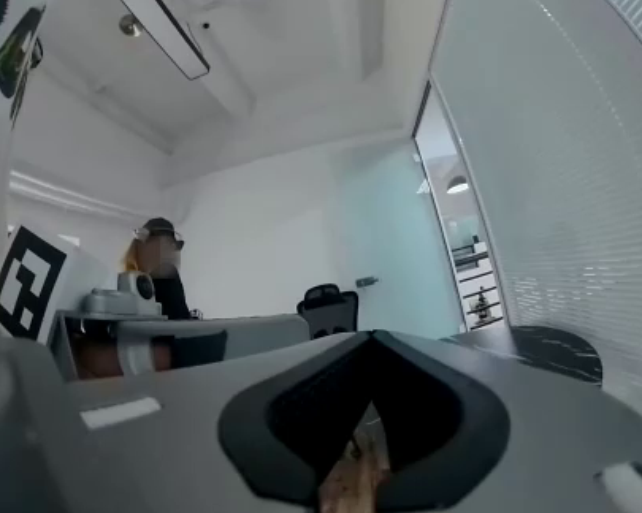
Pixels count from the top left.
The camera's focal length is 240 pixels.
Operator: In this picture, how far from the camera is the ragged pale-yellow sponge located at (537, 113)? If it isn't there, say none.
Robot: none
Operator: Give the pixel coordinates of any table. If it isn't there, say none.
Robot: (558, 355)
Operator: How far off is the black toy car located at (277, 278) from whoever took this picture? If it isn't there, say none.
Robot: none
